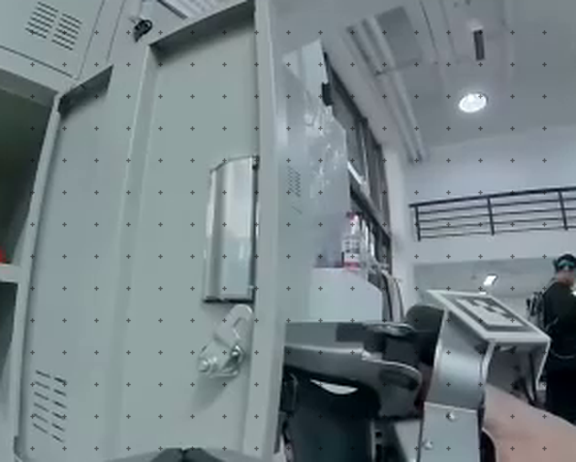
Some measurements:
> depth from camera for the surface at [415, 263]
approximately 6.52 m
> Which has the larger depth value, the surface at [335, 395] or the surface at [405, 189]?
the surface at [405, 189]
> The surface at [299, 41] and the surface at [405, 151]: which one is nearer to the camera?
the surface at [299, 41]
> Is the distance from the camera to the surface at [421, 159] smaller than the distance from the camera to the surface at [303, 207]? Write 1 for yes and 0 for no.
0
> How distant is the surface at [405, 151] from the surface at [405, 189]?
approximately 0.84 m
